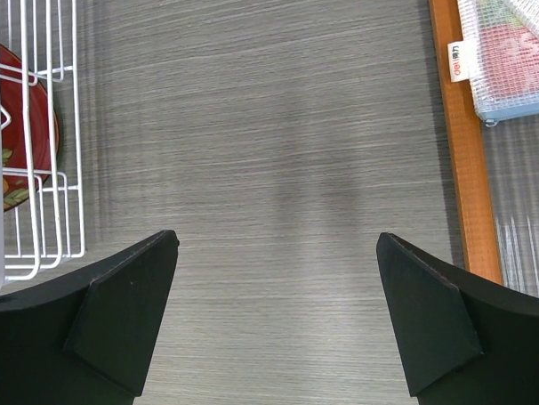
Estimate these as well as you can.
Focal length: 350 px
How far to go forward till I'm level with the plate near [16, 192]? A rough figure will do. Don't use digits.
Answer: Five inches
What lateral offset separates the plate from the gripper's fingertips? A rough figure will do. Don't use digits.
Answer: Left by ten inches
